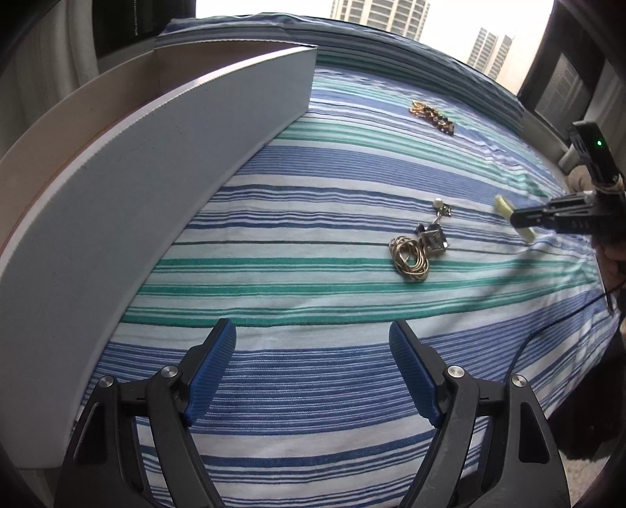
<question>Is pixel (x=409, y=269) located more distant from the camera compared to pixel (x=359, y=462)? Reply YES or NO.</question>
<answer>YES</answer>
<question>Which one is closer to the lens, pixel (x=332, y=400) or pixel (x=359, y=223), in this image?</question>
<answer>pixel (x=332, y=400)</answer>
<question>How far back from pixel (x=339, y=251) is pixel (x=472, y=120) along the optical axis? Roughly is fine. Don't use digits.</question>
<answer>two hundred sixty-seven millimetres</answer>
